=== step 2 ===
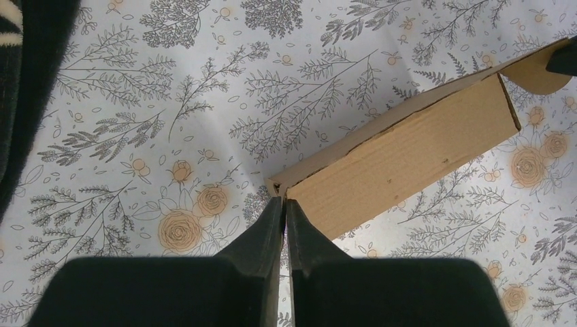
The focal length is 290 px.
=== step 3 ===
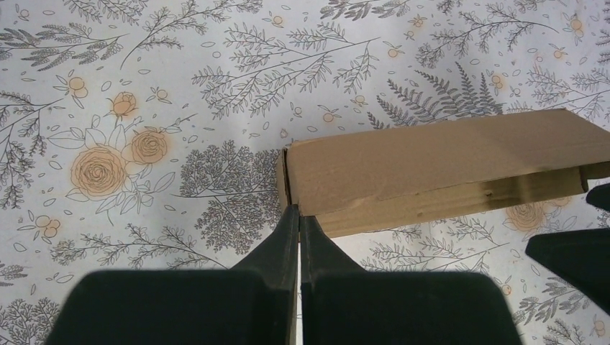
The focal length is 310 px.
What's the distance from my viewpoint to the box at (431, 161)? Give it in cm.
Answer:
15.1 centimeters
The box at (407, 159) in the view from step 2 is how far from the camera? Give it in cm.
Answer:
19.8 centimeters
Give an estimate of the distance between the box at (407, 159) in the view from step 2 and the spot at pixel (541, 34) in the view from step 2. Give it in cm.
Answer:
26.7 centimeters
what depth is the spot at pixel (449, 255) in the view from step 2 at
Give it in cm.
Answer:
30.2 centimeters
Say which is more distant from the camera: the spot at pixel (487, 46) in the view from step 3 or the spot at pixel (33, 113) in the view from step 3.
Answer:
The spot at pixel (487, 46) in the view from step 3
